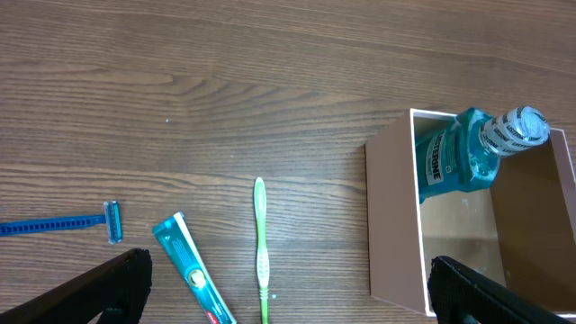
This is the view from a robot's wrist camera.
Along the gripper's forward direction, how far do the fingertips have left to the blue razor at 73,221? 16.5 centimeters.
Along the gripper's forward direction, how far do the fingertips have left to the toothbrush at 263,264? 15.9 centimeters.
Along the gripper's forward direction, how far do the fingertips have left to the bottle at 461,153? 16.2 centimeters.
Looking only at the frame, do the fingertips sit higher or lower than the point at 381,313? Higher.
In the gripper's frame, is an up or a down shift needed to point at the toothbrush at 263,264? Down.
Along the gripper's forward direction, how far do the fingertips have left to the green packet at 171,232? 16.8 centimeters.
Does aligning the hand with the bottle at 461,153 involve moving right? Yes.
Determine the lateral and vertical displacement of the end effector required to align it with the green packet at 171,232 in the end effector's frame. Left: 12.1 centimeters, down: 12.5 centimeters.
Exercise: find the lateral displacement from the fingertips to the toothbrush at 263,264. Left: 2.7 centimeters.
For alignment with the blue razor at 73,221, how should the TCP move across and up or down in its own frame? Left: 21.7 centimeters, down: 11.0 centimeters.
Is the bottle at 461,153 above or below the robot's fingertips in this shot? Above.
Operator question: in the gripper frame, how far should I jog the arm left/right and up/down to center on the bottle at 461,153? Right: 15.1 centimeters, down: 3.2 centimeters.
